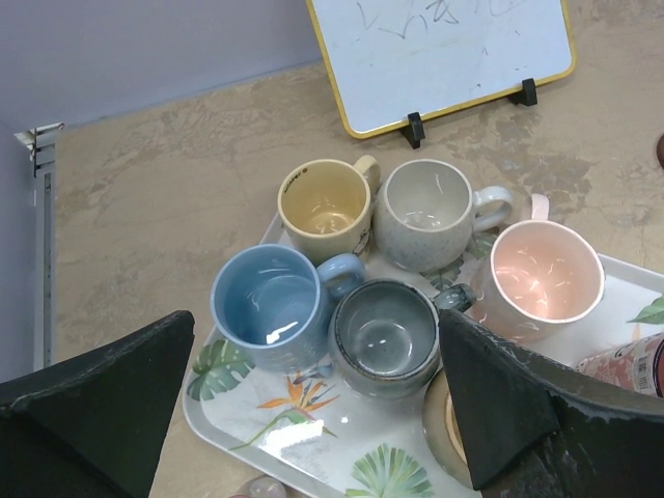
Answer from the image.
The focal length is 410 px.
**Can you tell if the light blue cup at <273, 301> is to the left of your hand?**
Yes.

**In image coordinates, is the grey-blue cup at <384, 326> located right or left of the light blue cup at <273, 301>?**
Right.

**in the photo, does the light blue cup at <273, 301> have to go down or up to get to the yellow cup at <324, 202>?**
Up.

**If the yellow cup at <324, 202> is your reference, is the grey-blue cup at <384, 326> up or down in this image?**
Down.

